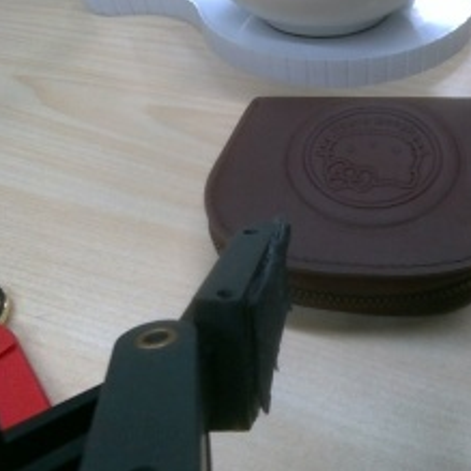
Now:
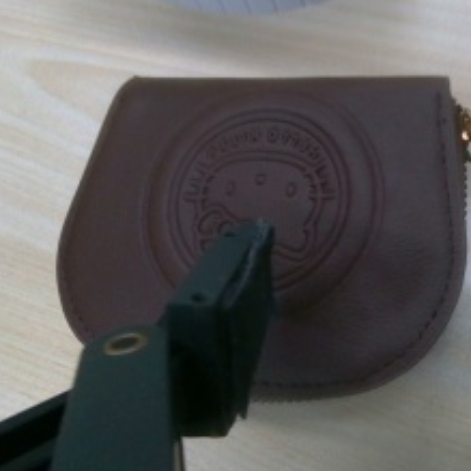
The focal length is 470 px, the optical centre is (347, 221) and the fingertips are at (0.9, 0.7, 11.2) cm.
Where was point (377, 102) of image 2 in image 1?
[446, 109]
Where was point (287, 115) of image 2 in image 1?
[388, 111]
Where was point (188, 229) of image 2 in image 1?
[319, 171]
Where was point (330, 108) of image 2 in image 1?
[418, 109]
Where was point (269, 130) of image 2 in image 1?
[376, 118]
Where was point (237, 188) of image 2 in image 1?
[356, 149]
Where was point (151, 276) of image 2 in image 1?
[291, 199]
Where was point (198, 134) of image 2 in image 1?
[321, 120]
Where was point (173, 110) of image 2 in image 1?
[298, 109]
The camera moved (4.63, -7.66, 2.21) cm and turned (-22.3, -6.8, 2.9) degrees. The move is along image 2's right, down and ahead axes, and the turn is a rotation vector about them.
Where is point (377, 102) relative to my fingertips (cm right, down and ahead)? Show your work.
Match in image 1: (446, 109)
Lens distortion: small
Corrected for the turn = (446, 109) rotated by (22.3, 6.8, -2.9) degrees = (521, -135)
Disparity in y = -135 - 102 = -237 px
Pixels from centre = -135 - 221 = -356 px
Depth = (focal length · move down - pixels from centre · move ahead) / disparity = (470 · (-7.66) - (-356) · 2.21) / (-237) = (-3600.2 - (-786.76)) / (-237) = -2813.44 / (-237) = 11.9 cm
Right of the camera = (x - centre x) · depth / focal length = (377 - 347) · 11.9 / 470 = 0.8 cm
Down from the camera = (y - centre y) · depth / focal length = (102 - 221) · 11.9 / 470 = -3.0 cm
From the fingertips = (right, down, depth) - fingertips = (0.8, -3.0, 11.9) - (0.9, 0.7, 11.2) = (-0.1, -3.7, 0.7) cm
Is that point where the fingertips would close? no
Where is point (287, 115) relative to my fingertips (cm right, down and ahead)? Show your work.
Match in image 1: (388, 111)
Lens distortion: small
Corrected for the turn = (388, 111) rotated by (22.3, 6.8, -2.9) degrees = (448, -123)
Disparity in y = -123 - 115 = -238 px
Pixels from centre = -123 - 221 = -344 px
Depth = (focal length · move down - pixels from centre · move ahead) / disparity = (470 · (-7.66) - (-344) · 2.21) / (-238) = (-3600.2 - (-760.24)) / (-238) = -2839.96 / (-238) = 11.9 cm
Right of the camera = (x - centre x) · depth / focal length = (287 - 347) · 11.9 / 470 = -1.5 cm
Down from the camera = (y - centre y) · depth / focal length = (115 - 221) · 11.9 / 470 = -2.7 cm
From the fingertips = (right, down, depth) - fingertips = (-1.5, -2.7, 11.9) - (0.9, 0.7, 11.2) = (-2.4, -3.4, 0.7) cm
Is that point where the fingertips would close? no
